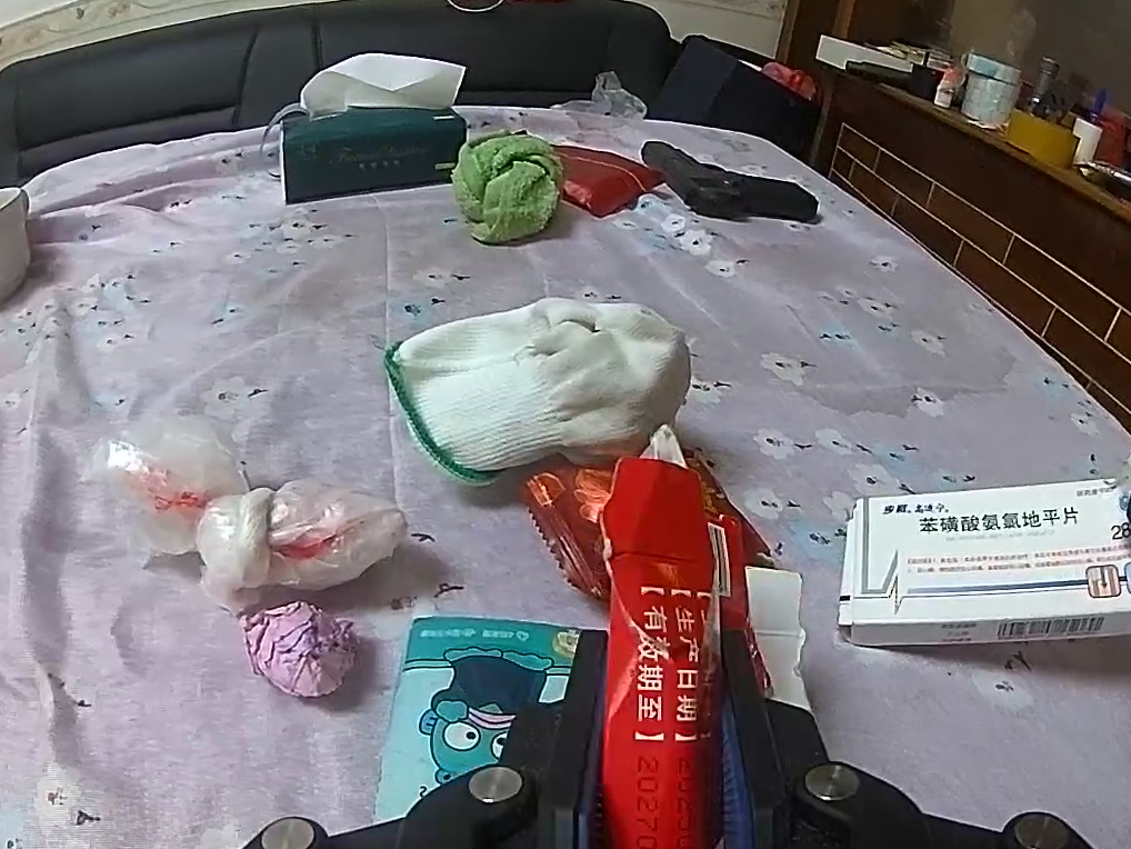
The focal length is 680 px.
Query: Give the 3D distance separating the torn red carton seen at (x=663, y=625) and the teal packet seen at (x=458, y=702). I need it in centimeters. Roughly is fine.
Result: They're about 8 centimeters apart.
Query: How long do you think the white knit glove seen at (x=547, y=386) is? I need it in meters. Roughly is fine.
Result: Approximately 0.10 meters.
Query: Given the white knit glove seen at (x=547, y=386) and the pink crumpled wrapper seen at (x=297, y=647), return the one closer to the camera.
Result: Closer: the pink crumpled wrapper
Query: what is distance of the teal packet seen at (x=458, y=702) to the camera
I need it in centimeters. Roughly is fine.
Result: I'd estimate 15 centimeters.
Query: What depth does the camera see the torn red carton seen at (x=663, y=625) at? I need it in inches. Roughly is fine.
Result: 4 inches.
